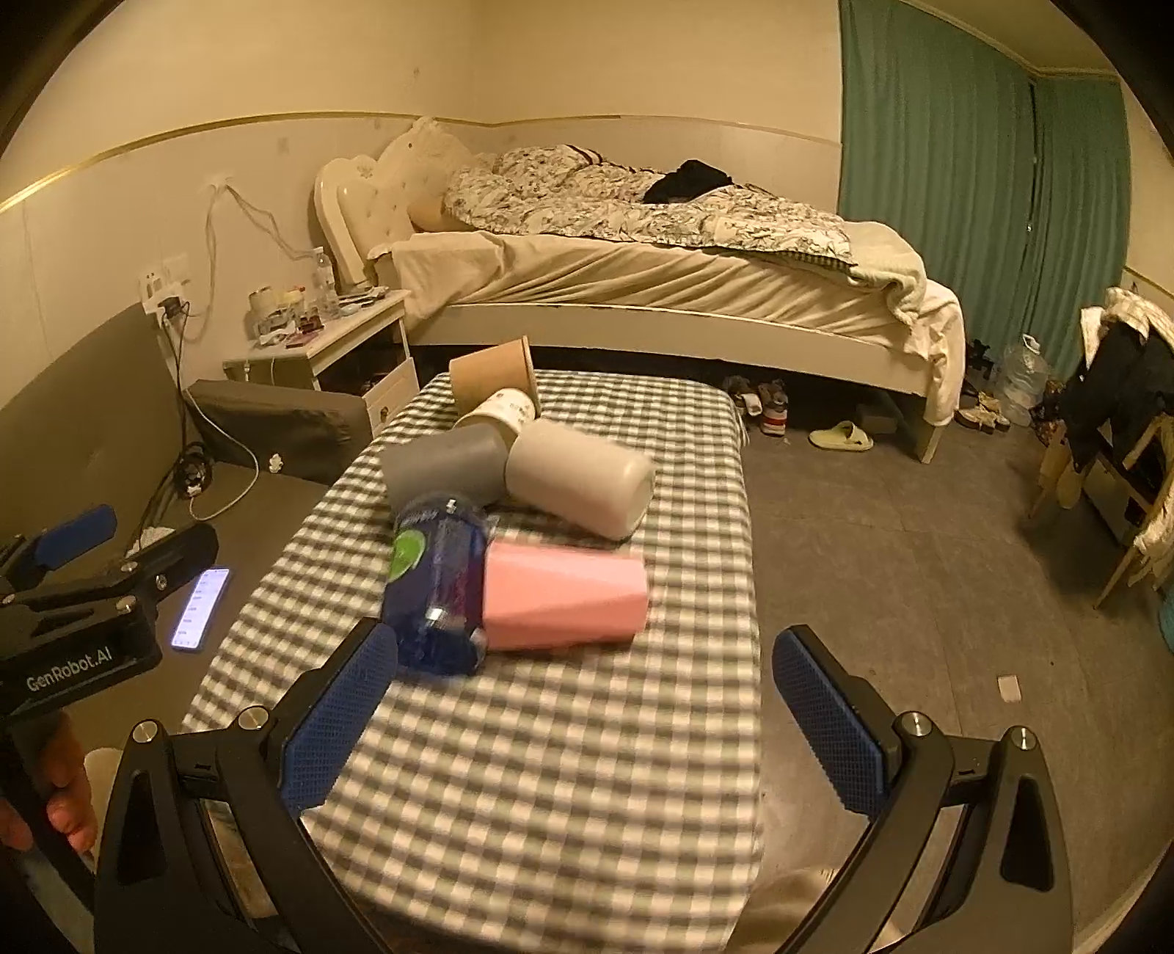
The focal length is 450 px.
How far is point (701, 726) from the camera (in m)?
0.235
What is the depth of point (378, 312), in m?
1.103
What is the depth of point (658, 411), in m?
0.507
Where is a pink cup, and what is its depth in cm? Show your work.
Pixel: (562, 599)
Endpoints: (484, 592), (648, 599)
Apparent size = √((648 - 484)² + (599 - 592)²) = 164 px
Actual size ≈ 9.5 cm
Depth = focal length × actual size / apparent size = 450 × 9.5 / 164 = 26.1 cm
